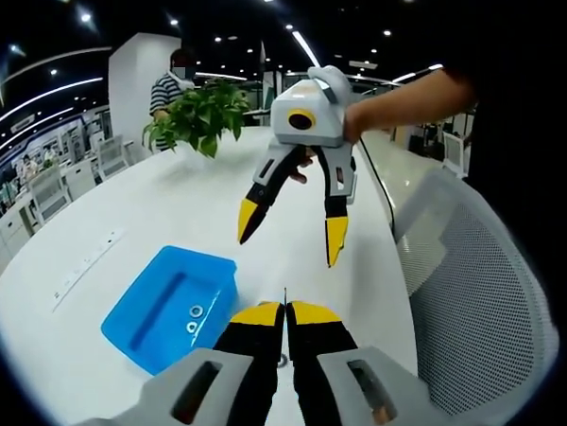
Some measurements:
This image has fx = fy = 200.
1. What's the distance to the surface at (x=440, y=289) from the camera position?
[A] 128 mm
[B] 219 mm
[B] 219 mm
2. camera to the surface at (x=287, y=279) distance pls
[A] 143 mm
[B] 279 mm
[B] 279 mm
3. Looking at this photo, what's the depth of the surface at (x=288, y=237)?
[A] 2917 mm
[B] 364 mm
[C] 1458 mm
[D] 729 mm
[B] 364 mm
4. What's the distance from my viewpoint to the surface at (x=408, y=160)?
[A] 1709 mm
[B] 3726 mm
[B] 3726 mm
5. From the camera's point of view, which is nearer: the surface at (x=192, y=217) or the surface at (x=274, y=321)?
[A] the surface at (x=192, y=217)
[B] the surface at (x=274, y=321)
[B] the surface at (x=274, y=321)
6. What's the camera depth reading for the surface at (x=154, y=245)?
[A] 334 mm
[B] 214 mm
[C] 137 mm
[A] 334 mm
